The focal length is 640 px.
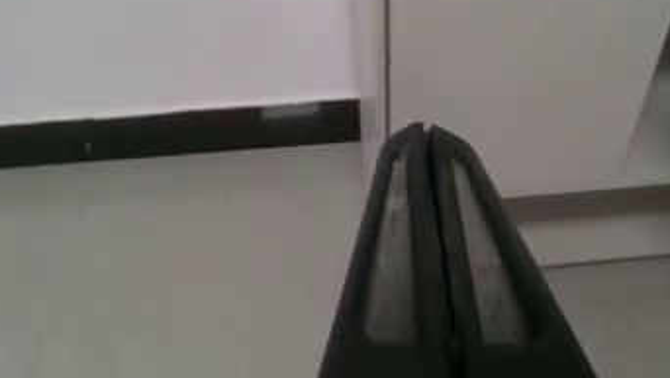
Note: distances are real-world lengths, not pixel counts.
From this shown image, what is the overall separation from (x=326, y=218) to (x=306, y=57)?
0.18m

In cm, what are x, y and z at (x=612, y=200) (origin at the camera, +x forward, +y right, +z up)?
(66.6, 29.7, -1.2)

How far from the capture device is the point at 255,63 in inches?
28.63

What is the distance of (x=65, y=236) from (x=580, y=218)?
0.56m

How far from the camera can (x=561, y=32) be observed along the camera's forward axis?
46.1 centimetres

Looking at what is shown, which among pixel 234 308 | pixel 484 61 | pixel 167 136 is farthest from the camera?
pixel 167 136

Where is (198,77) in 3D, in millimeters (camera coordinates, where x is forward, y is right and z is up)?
(734, -156, 128)

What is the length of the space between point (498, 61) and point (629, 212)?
0.978 ft

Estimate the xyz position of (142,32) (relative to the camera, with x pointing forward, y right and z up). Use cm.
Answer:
(69.4, -20.9, 17.0)

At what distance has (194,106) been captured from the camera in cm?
75.8

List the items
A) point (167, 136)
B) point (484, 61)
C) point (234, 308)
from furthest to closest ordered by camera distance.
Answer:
point (167, 136)
point (234, 308)
point (484, 61)

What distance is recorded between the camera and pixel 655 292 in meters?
0.63

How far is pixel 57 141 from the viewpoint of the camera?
0.77m

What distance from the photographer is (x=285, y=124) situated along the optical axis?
774 millimetres

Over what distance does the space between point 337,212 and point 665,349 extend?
36.0 centimetres

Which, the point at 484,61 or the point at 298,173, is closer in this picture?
the point at 484,61

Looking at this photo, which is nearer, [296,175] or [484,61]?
[484,61]

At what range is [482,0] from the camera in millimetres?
440

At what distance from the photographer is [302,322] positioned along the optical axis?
24.71 inches

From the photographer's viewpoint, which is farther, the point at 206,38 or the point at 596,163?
the point at 206,38

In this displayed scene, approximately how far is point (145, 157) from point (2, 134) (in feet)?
0.53

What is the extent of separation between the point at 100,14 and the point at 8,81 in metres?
0.14

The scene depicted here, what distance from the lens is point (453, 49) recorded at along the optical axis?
46.5cm
